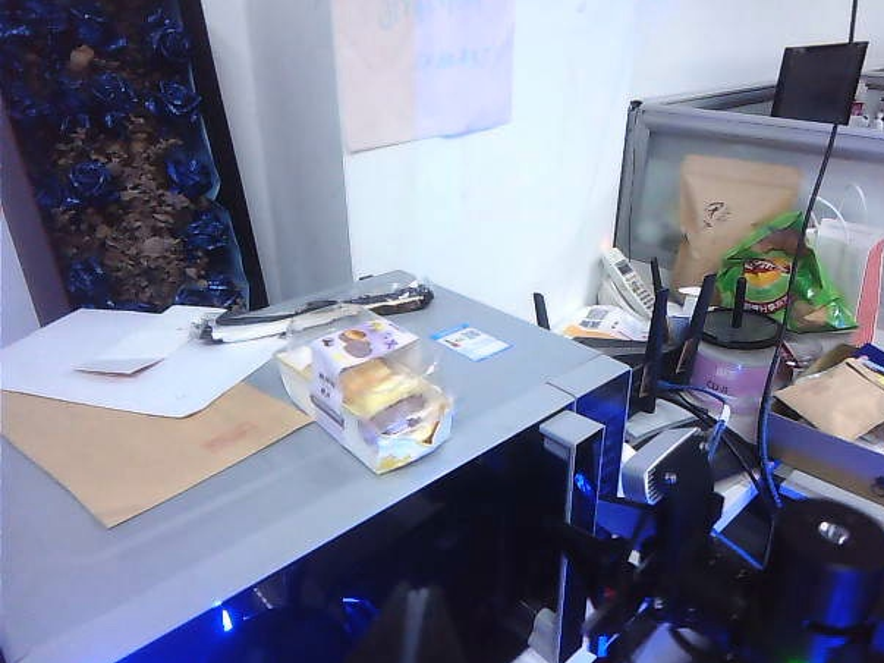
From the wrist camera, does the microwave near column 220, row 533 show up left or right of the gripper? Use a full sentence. Measured against the claw, the microwave near column 220, row 533 lies left.
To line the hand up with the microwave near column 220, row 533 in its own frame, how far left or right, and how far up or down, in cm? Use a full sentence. Aligning the claw with the microwave near column 220, row 533 in the gripper's frame takes 13.7 cm left and 19.8 cm down.
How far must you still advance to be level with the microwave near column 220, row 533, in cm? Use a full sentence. To be level with the microwave near column 220, row 533, the gripper must still advance 20.2 cm.
